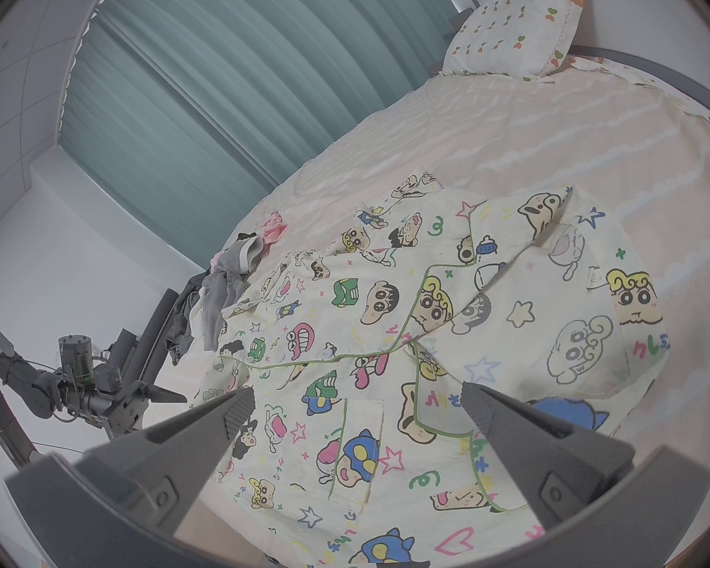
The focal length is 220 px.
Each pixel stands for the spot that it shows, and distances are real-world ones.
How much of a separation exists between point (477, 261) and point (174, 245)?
2.98 metres

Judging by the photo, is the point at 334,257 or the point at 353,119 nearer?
the point at 334,257

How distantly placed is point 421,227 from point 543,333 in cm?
15.8

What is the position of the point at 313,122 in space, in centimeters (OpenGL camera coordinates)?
(-26.3, 104.1, -120.9)

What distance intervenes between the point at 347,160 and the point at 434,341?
2.208 ft

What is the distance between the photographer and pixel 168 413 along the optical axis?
45.9 centimetres

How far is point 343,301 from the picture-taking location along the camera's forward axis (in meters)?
0.27

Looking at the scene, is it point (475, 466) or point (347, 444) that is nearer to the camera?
point (475, 466)

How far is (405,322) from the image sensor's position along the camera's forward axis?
0.18 m

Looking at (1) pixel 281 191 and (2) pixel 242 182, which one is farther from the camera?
(2) pixel 242 182

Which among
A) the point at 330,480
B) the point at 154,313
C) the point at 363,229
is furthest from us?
the point at 154,313

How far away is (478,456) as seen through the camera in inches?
3.63

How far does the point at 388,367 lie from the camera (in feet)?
0.60

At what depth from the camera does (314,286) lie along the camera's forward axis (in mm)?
328

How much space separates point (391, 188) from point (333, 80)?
1232 mm

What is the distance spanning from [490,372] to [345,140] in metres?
1.07

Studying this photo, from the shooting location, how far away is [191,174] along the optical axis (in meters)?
1.47

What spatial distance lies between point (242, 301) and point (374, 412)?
1.126 ft

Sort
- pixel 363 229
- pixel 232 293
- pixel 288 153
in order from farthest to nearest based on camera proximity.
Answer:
1. pixel 288 153
2. pixel 232 293
3. pixel 363 229

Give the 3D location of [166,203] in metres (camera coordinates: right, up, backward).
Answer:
(-1.856, 0.788, -1.669)

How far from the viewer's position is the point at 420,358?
163 millimetres

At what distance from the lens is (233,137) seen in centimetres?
125.9

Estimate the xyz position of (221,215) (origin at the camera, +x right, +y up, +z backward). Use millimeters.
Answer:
(-1242, 632, -1802)
